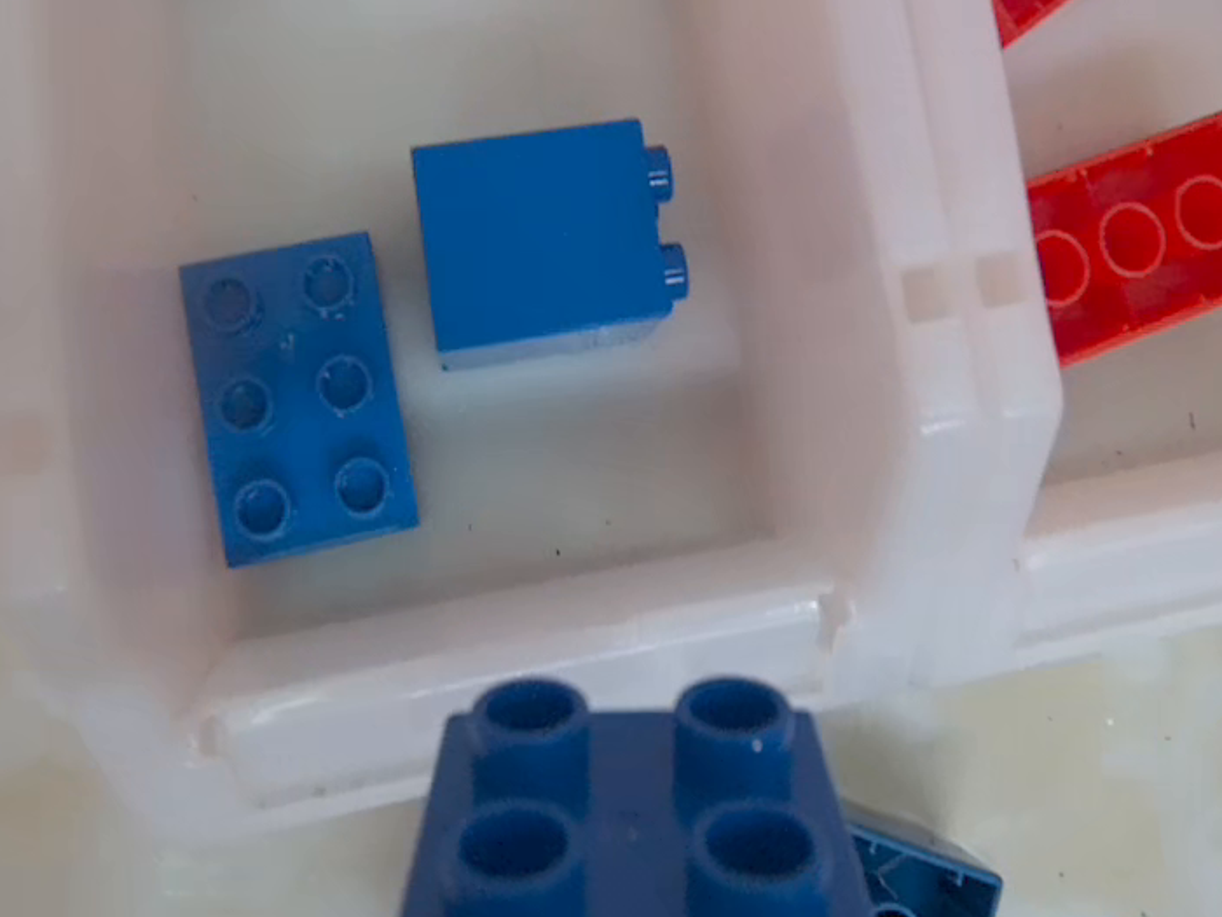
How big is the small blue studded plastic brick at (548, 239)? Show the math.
Physical size ≈ 3.7 cm
Edges: (424, 259), (657, 223)
Size in the image = √((657 - 424)² + (259 - 223)²) = 236 px
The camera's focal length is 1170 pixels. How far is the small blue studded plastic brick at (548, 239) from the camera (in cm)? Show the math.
Distance from the camera = focal length × physical size / size in the image = 1170 × 3.7 / 236 = 18.3 cm
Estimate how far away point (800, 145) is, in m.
0.172
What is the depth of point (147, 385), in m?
0.168
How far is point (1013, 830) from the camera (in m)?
0.220
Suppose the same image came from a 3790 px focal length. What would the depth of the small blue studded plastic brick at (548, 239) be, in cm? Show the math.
Distance from the camera = focal length × physical size / size in the image = 3790 × 3.7 / 236 = 59.4 cm
